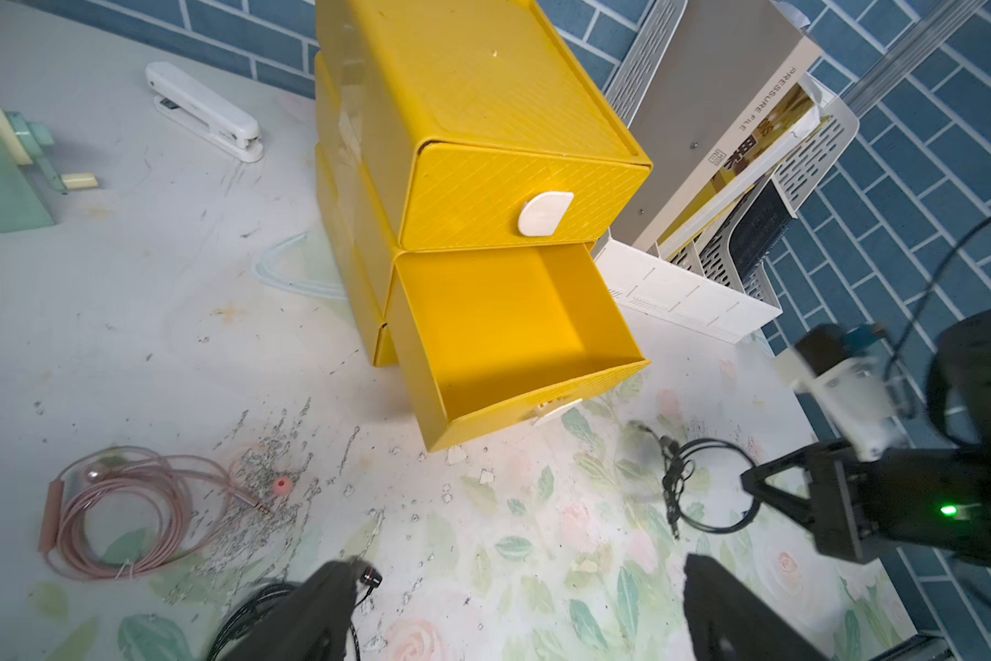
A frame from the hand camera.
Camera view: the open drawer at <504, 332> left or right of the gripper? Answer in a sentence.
To center on the open drawer at <504, 332>, the arm must translate left.
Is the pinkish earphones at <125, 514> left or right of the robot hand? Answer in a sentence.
In the photo, the pinkish earphones at <125, 514> is found to the left of the gripper.
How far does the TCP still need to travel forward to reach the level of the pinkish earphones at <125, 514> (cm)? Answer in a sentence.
The approach-axis offset between the TCP and the pinkish earphones at <125, 514> is 10.6 cm.
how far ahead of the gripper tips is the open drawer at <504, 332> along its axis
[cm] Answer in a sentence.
Looking down the gripper's axis, the fingertips are behind the open drawer at <504, 332> by 23.3 cm.
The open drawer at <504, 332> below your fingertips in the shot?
No.
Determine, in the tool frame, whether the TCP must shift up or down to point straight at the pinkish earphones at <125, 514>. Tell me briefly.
Shift down.
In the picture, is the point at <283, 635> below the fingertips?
Yes.
